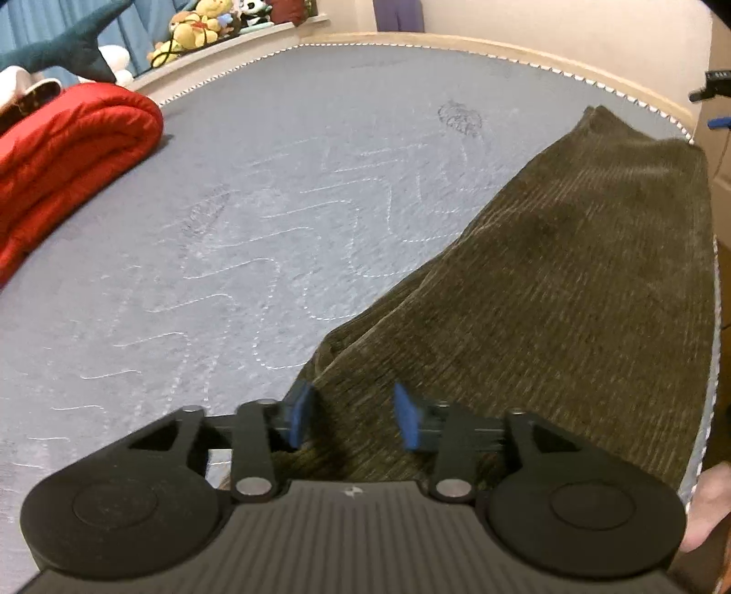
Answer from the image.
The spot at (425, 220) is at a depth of 32 cm.
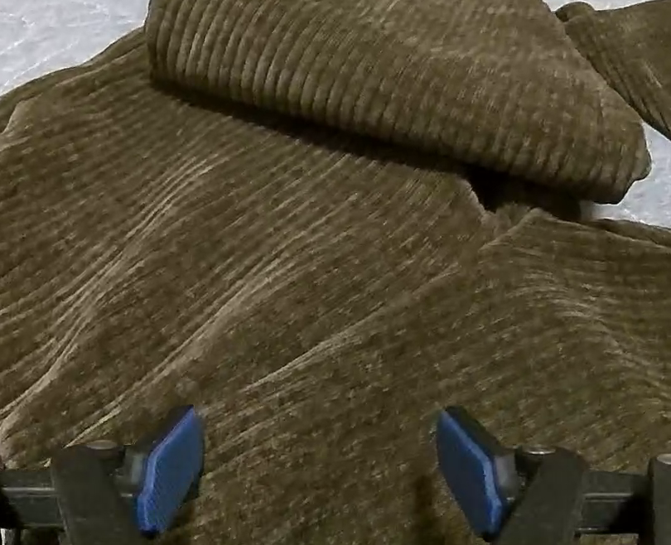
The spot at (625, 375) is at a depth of 22 cm.
